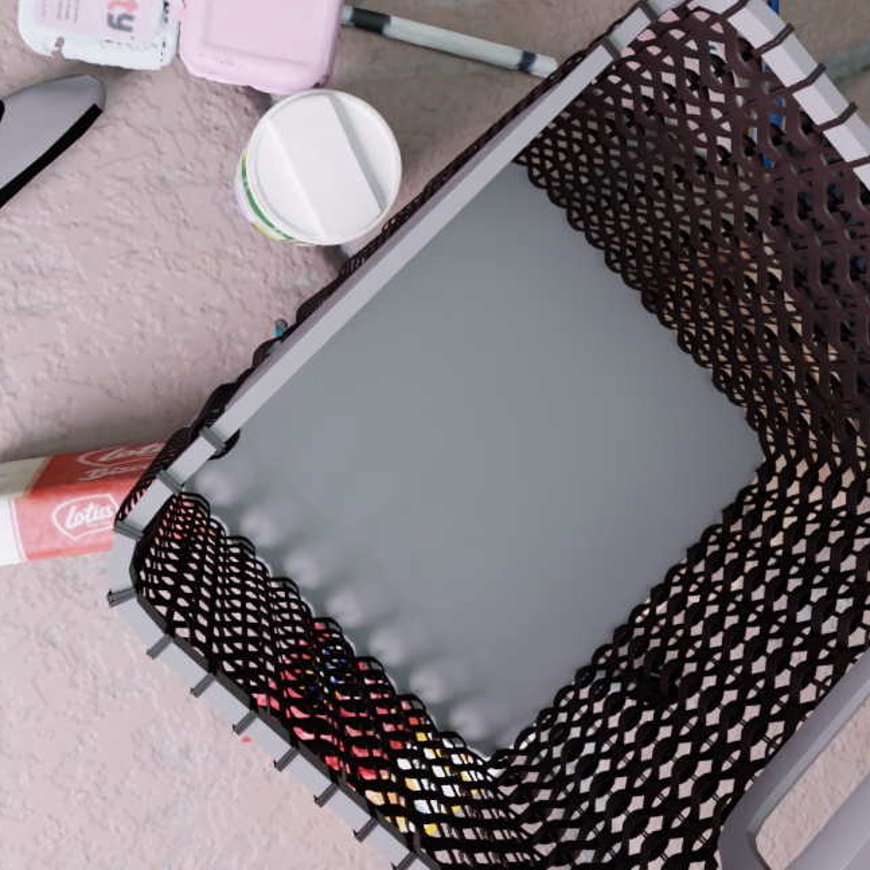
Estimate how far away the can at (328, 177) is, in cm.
58.9
